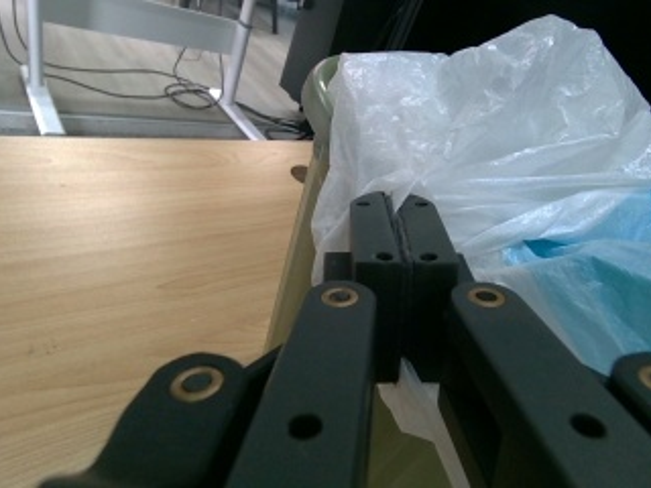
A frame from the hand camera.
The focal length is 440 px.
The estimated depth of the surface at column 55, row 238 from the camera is 33.0 cm.
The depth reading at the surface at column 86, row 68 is 191.1 cm.
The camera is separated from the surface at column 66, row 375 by 25.5 cm.
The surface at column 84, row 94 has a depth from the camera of 173.9 cm.
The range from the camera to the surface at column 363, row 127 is 14.3 cm.
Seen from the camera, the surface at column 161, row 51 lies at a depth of 233.0 cm.
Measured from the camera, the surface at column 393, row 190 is 13.0 cm away.
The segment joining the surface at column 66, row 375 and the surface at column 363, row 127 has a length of 22.2 cm.
